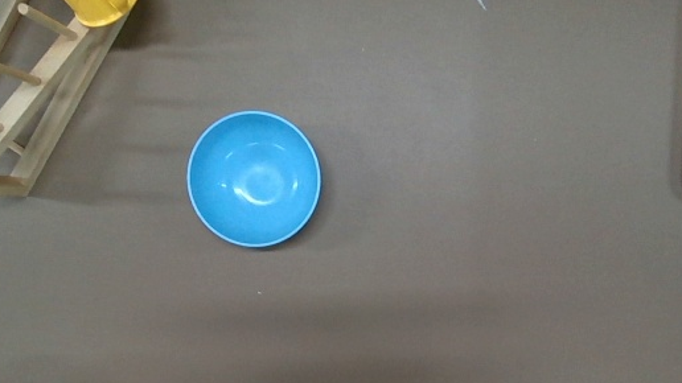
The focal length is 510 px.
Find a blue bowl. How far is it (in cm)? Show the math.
Location: (253, 168)
Endpoints: (254, 111), (254, 246)
Span in the image = 246 − 111 = 135 px
Actual span ≈ 13.5 cm
Depth = focal length × actual span ÷ span in the image = 510 × 13.5 ÷ 135 = 51.0 cm
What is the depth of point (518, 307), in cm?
57.0
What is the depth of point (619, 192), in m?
0.550
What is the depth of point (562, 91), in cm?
53.8
